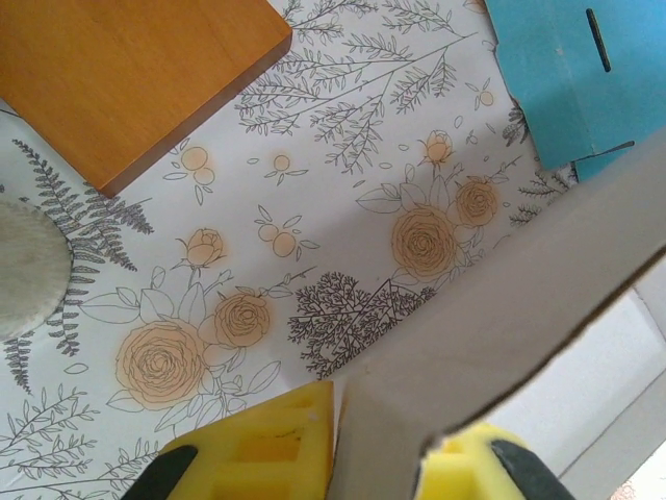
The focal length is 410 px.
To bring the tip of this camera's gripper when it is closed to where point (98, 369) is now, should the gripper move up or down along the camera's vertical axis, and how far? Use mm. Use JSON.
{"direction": "down", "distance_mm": 20}

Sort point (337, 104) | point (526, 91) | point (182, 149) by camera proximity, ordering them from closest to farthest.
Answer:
point (182, 149) < point (337, 104) < point (526, 91)

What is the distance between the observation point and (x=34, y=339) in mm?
178

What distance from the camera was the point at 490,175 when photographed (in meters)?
0.241

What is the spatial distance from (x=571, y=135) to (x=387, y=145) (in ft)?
0.368

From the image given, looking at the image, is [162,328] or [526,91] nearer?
[162,328]

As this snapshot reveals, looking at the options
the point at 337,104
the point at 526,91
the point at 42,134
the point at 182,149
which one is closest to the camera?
the point at 42,134

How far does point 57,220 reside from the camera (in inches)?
7.24

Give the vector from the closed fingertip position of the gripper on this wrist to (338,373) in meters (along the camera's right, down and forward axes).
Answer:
(-0.001, 0.027, 0.110)

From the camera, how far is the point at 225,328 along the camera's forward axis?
0.198m

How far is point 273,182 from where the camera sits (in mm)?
209

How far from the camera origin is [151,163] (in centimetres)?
19.2

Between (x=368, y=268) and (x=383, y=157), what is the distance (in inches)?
2.43

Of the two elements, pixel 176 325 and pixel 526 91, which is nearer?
pixel 176 325

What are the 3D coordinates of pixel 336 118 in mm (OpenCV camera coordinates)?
(0, -72, 220)

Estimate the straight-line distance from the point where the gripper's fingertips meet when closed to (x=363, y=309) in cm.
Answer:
12.2

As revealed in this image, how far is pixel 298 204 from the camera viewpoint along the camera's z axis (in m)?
0.211

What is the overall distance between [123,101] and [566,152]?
0.789ft

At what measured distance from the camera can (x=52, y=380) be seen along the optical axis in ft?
0.585

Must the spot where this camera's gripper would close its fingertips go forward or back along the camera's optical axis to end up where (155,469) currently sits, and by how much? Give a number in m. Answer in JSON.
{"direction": "back", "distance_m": 0.035}

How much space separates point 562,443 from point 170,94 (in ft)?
0.914

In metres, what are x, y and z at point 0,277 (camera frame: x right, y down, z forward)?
(-0.110, 0.009, 0.132)

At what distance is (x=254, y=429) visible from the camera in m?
0.072

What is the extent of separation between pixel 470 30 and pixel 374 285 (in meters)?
0.167

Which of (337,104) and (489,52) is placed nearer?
(337,104)

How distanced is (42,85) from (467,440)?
0.206m

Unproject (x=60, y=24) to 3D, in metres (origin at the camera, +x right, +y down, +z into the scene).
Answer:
(-0.119, -0.098, 0.174)
